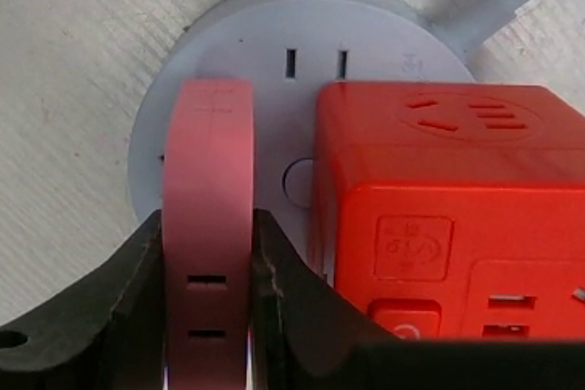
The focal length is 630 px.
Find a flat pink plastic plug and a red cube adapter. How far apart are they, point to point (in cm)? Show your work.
Flat pink plastic plug: pixel (207, 145), depth ~ 11.6 cm
Red cube adapter: pixel (481, 195), depth ~ 10.3 cm
Offset in the image plane ~ 4.6 cm
Depth offset = 11.6 - 10.3 = 1.3 cm
Distance = sqrt(offset in the image plane**2 + depth offset**2) = sqrt(4.6**2 + 1.3**2) = 4.8 cm
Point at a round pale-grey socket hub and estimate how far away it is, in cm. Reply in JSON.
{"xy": [263, 33], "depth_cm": 15.5}
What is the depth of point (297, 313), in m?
0.086
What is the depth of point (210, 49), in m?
0.158
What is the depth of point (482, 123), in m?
0.129
